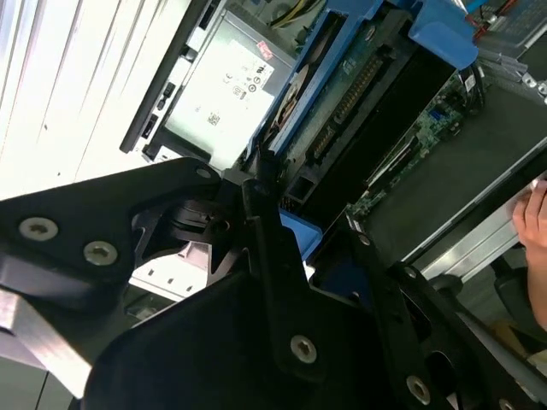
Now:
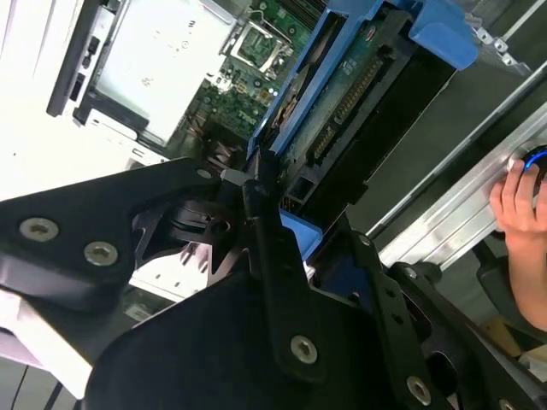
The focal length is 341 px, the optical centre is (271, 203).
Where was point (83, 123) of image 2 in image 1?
[152, 158]
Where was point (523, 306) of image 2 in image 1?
[539, 314]
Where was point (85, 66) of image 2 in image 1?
[160, 108]
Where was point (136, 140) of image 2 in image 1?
hidden
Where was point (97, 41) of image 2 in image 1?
[173, 86]
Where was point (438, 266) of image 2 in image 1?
[459, 278]
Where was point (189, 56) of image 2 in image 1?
[255, 98]
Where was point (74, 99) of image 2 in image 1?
[146, 137]
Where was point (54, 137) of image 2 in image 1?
[98, 158]
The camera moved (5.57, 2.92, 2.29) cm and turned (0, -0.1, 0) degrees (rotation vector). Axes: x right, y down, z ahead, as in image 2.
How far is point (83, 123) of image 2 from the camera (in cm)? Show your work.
Same point in image 1: (152, 158)
Lens distortion: small
With the camera's turn undone = (152, 158) rotated by (0, 0.1, 0) degrees = (153, 158)
Parallax in x = 153 − 83 = 70 px
Pixels from centre = 153 − 271 = -118 px
Depth = (focal length × move right − pixels from centre × move ahead) / parallax = (341 × 5.57 − (-118) × 2.29) / 70 = (1899.37 − (-270.22)) / 70 = 2169.59 / 70 = 31.0 cm
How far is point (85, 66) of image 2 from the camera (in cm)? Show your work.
Same point in image 1: (160, 108)
Lens distortion: small
With the camera's turn undone = (160, 108) rotated by (0, 0.1, 0) degrees = (161, 108)
Parallax in x = 161 − 85 = 76 px
Pixels from centre = 161 − 271 = -110 px
Depth = (focal length × move right − pixels from centre × move ahead) / parallax = (341 × 5.57 − (-110) × 2.29) / 76 = (1899.37 − (-251.9)) / 76 = 2151.27 / 76 = 28.3 cm
